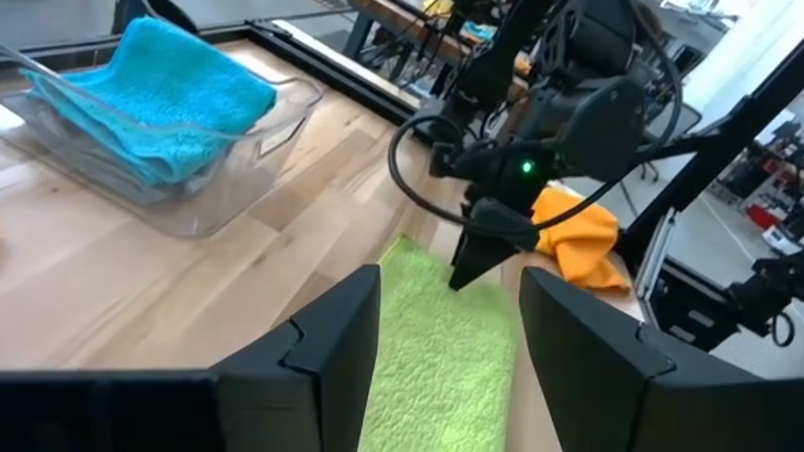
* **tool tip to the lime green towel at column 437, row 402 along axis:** 17.1 cm
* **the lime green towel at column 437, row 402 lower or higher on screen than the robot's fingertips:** lower
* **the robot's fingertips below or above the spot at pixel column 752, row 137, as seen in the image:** below
